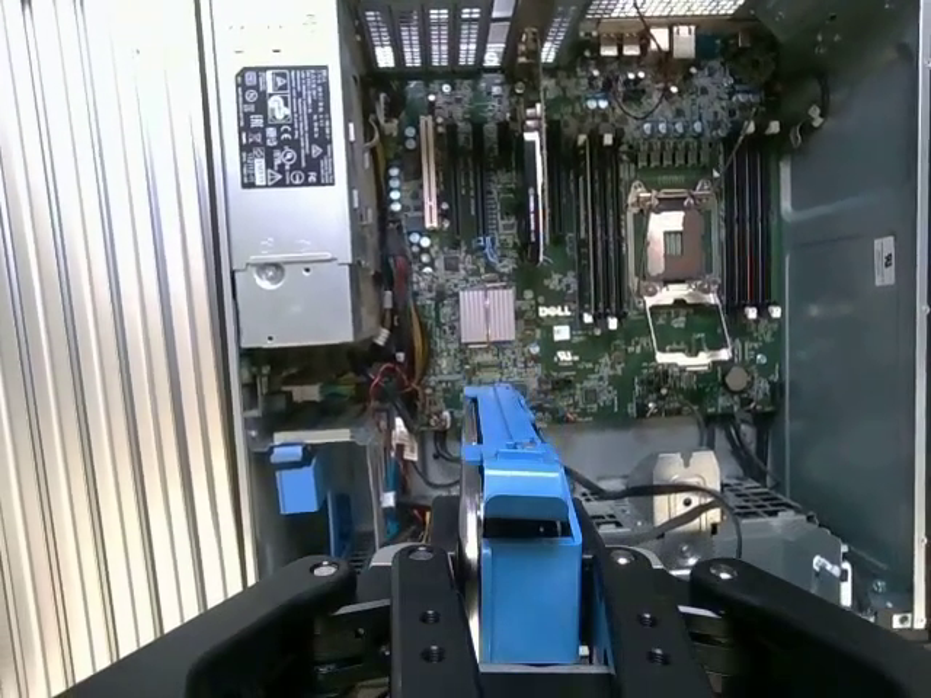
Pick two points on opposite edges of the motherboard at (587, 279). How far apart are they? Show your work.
Actual size ≈ 28.7 cm
Opposite edges: (576, 65), (595, 420)
Size in the image = sqrt((595 - 576)^2 + (420 - 65)^2) = 356 px
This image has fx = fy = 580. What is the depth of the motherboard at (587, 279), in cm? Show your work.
Depth = focal length * actual size / size in the image = 580 * 28.7 / 356 = 46.8 cm
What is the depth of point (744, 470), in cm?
51.0
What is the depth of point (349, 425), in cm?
34.4
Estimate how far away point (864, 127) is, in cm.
37.6
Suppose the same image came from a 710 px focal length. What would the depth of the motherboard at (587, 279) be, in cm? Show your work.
Depth = focal length * actual size / size in the image = 710 * 28.7 / 356 = 57.2 cm
